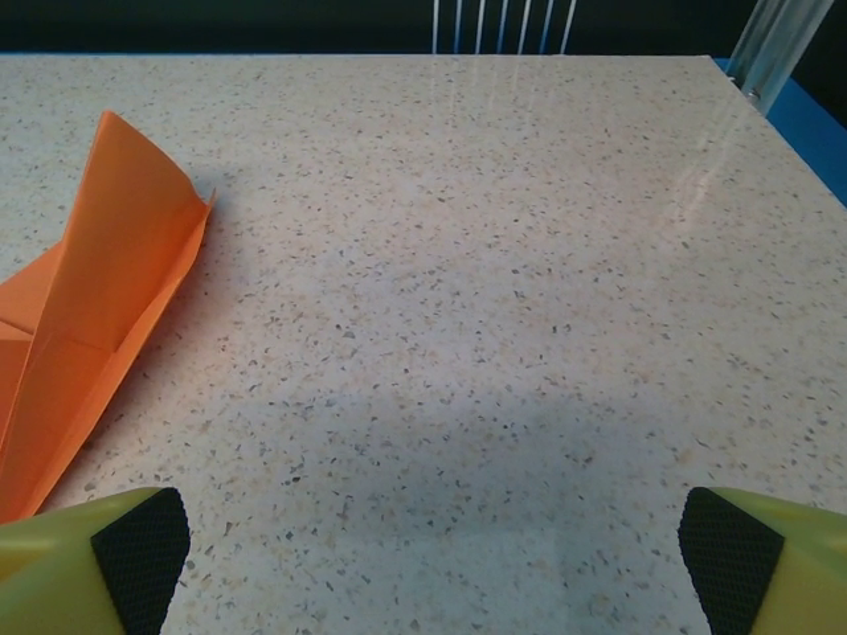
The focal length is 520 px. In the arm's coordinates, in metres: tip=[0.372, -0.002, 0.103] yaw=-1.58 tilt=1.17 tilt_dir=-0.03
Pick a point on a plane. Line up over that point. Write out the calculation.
Plane: at (99, 331)
Going straight down, the gripper lands at: (420, 621)
Gap right in the picture ≈ -0.132 m
Gap up in the picture ≈ 0.100 m
Picture right, in the arm's axes = (cos(yaw), sin(yaw)) = (cos(-1.58), sin(-1.58)) = (-0.009, -1.000)
Picture up, in the arm's axes = (-sin(yaw), cos(yaw)) = (1.000, -0.009)
Move = gap right · picture right + gap up · picture up = -0.132 · (-0.009, -1.000) + 0.100 · (1.000, -0.009) = (0.101, 0.131) m
Target = tip + move = (0.372, -0.002) + (0.101, 0.131) = (0.473, 0.129) m
Length of the move = √(0.101² + 0.131²) = 0.165 m
Lined up before the move (within 0.02 m)? 0.165 ≥ 0.02, so no
